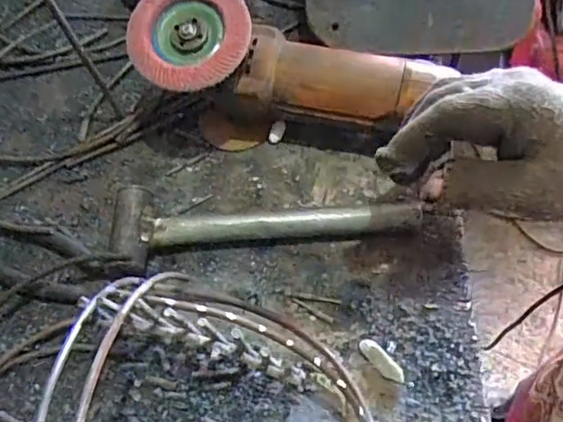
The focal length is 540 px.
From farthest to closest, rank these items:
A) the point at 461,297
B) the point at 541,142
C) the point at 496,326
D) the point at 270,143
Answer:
the point at 496,326 → the point at 270,143 → the point at 461,297 → the point at 541,142

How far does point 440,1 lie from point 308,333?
1.086ft

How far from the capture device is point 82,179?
48.2 cm

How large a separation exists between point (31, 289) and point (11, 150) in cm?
14.5

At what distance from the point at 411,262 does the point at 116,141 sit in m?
0.28

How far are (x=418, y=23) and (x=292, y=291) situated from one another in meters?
0.28

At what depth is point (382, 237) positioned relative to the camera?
432mm

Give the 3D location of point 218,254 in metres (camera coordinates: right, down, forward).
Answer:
(-0.051, 0.036, 0.442)

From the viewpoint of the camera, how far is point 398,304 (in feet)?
1.33

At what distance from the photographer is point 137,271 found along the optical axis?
413mm

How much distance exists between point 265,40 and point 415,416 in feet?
1.00

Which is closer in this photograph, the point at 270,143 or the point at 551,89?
the point at 551,89

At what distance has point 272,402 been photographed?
380mm

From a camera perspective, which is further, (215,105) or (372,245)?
(215,105)

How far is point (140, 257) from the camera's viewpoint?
418 millimetres

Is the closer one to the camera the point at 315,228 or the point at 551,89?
the point at 551,89

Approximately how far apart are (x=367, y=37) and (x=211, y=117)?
0.16m

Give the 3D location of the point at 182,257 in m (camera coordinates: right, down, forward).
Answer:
(-0.080, 0.038, 0.442)

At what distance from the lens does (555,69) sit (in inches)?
55.97

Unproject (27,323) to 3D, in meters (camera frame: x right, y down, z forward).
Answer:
(-0.198, 0.088, 0.424)

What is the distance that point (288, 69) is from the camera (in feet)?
1.41

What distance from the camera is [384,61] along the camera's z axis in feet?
1.41

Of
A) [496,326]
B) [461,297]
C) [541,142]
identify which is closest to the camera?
[541,142]
